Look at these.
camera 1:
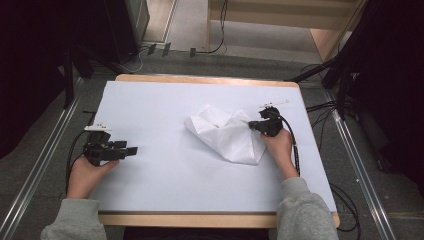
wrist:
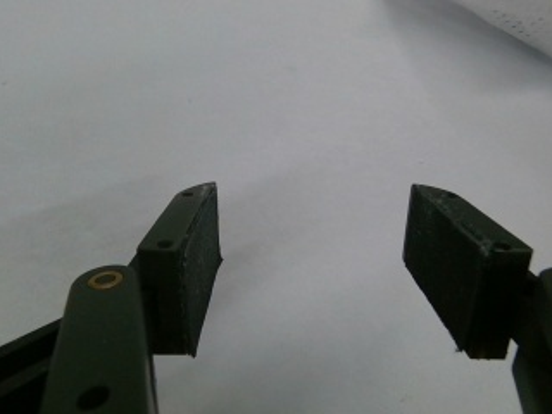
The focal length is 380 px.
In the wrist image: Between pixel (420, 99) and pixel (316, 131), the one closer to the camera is pixel (316, 131).
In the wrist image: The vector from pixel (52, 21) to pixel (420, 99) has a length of 7.3 in.
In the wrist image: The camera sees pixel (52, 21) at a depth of 6.4 in.
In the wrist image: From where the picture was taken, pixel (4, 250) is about 4.9 in away.
